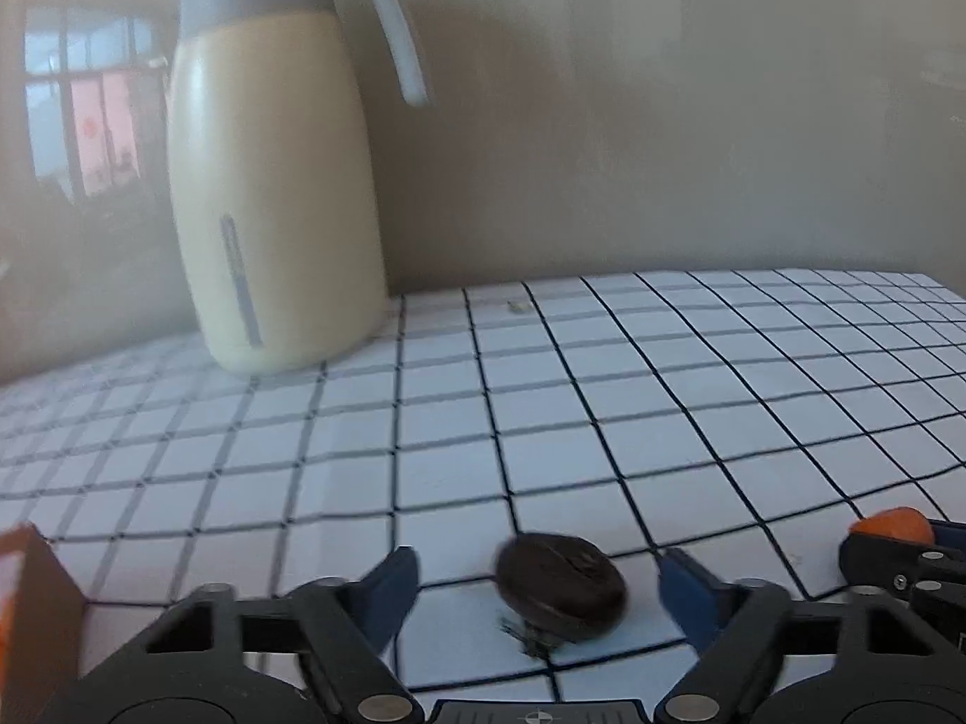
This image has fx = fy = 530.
### So that the arms' paths don't cross, which object should the left-hand arm in the image handle, the dark wrinkled fruit at pixel column 561, row 584 or the cream thermal jug at pixel column 273, row 199?
the cream thermal jug

### Which side of the frame should the arm head for if it wants to avoid the cream thermal jug at pixel column 273, row 199: left or right?
right

### A time-of-flight sensor at the camera times light round trips. Which gives the shorter round trip: the dark wrinkled fruit at pixel column 561, row 584 or the cream thermal jug at pixel column 273, row 199?
the dark wrinkled fruit

### If the photo were a map with north at the top, would the cream thermal jug at pixel column 273, row 199 be south of the dark wrinkled fruit at pixel column 561, row 584?
no

